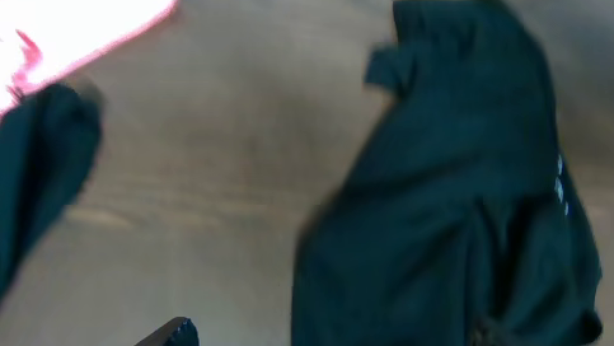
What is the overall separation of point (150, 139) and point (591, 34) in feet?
1.614

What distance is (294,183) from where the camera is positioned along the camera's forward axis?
1.193ft

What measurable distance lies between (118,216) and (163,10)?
0.202m

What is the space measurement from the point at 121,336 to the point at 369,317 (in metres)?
0.184

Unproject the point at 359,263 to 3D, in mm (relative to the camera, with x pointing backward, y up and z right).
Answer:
(-318, -71, 41)

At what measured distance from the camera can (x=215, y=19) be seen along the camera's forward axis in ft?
1.378

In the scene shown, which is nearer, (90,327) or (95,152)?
(90,327)

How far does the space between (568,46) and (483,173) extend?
0.233m

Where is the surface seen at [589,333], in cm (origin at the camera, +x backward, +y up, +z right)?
(-31.5, -12.9, 22.7)

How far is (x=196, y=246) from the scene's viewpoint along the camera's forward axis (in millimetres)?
336

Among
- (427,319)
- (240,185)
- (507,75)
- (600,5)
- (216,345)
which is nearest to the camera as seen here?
(427,319)

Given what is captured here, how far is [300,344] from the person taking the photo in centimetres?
30.4

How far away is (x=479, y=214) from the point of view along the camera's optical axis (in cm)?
32.7

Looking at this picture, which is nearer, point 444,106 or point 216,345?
point 216,345

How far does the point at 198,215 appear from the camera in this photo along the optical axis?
34.5cm

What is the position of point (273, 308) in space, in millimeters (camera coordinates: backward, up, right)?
(-323, -107, -26)

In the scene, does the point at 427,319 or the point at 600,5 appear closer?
the point at 427,319

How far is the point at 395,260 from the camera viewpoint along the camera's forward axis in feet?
1.037

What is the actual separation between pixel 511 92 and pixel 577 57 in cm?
14.6

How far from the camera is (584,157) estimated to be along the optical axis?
0.404 metres

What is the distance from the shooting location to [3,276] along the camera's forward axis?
0.965 feet

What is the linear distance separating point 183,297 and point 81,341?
0.077 metres

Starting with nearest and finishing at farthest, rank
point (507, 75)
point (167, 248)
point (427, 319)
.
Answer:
point (427, 319) < point (167, 248) < point (507, 75)
